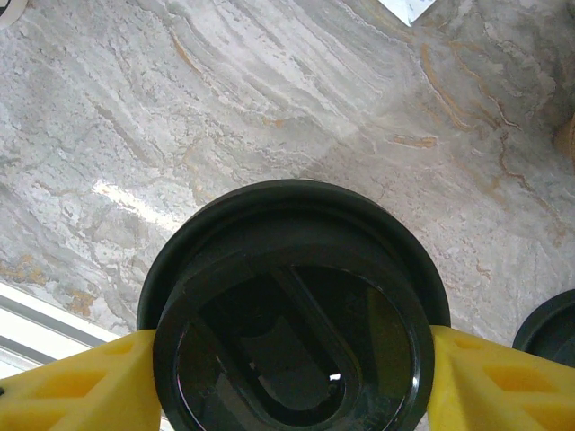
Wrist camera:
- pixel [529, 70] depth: 18.6 cm
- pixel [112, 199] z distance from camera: 21.2 cm
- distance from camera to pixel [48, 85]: 19.7 cm
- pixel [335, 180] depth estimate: 20.4 cm
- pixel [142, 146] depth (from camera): 20.4 cm
